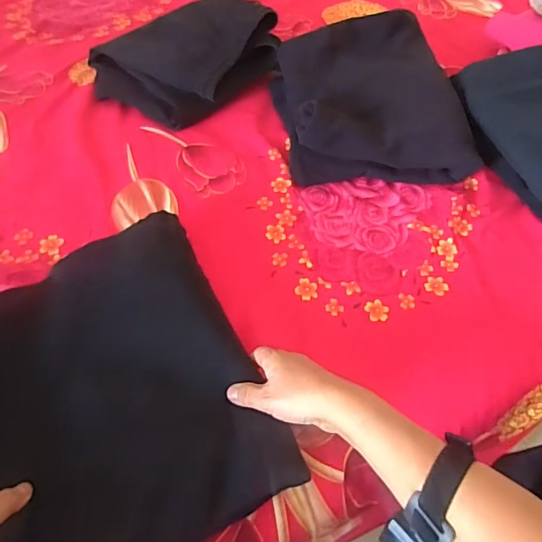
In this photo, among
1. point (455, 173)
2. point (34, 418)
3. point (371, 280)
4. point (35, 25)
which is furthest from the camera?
point (35, 25)

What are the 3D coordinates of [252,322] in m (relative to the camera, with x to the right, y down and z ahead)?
(-0.022, 0.058, 0.579)

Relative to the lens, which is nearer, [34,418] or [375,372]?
[34,418]

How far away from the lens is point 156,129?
76.6 centimetres

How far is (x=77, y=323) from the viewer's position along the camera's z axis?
0.533m

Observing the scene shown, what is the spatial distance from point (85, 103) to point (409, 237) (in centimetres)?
59.8

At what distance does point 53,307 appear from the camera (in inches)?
21.23

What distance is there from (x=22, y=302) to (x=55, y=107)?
422 mm

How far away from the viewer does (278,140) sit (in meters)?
0.769

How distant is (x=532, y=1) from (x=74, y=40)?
3.150 ft

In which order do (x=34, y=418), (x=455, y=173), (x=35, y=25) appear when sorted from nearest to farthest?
(x=34, y=418) < (x=455, y=173) < (x=35, y=25)

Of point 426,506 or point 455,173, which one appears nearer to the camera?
point 426,506

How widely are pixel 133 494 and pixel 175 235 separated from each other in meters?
0.300

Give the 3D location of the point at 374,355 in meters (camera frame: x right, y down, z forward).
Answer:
(0.123, 0.095, 0.574)

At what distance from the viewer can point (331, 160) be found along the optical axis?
709mm

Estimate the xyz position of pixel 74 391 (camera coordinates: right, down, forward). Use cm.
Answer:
(-19.3, 11.4, 48.4)

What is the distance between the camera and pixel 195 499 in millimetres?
426

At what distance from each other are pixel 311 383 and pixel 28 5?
113.6 cm

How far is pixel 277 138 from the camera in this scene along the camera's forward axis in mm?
772

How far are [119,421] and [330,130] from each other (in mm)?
465

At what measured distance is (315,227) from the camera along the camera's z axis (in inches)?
26.80

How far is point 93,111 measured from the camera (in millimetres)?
787

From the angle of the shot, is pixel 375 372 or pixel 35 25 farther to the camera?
pixel 35 25
